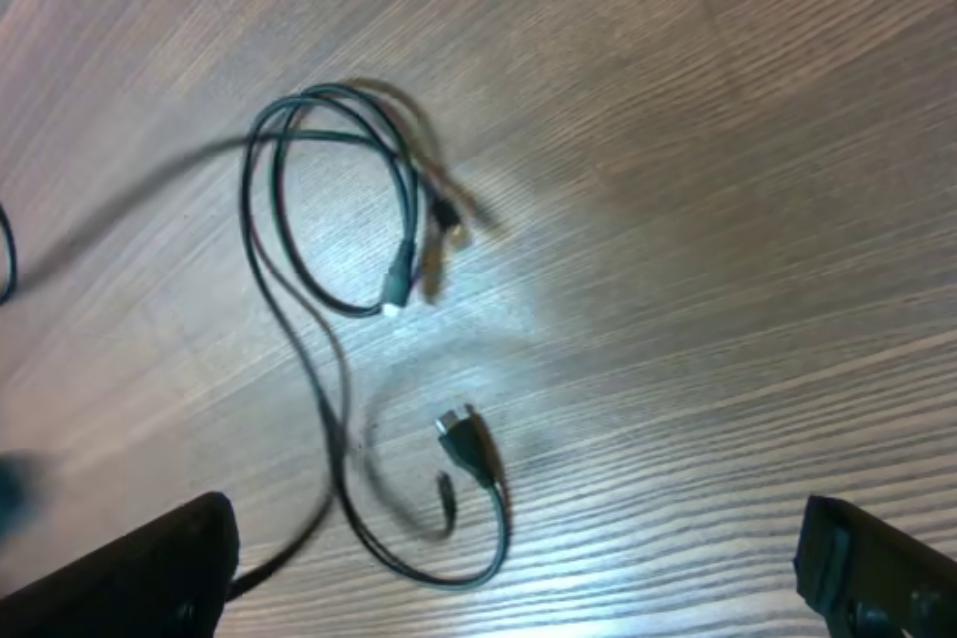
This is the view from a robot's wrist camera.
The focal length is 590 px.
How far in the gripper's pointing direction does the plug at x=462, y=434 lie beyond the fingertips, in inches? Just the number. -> 9
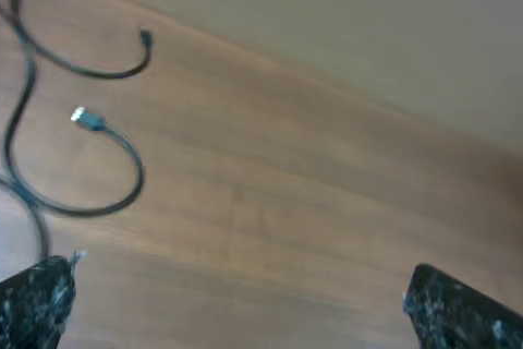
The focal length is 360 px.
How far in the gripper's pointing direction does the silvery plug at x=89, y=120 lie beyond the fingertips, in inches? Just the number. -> 11
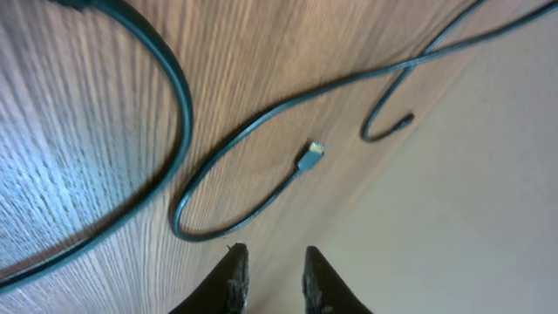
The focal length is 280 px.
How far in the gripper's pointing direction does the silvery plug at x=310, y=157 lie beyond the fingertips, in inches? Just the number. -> 5
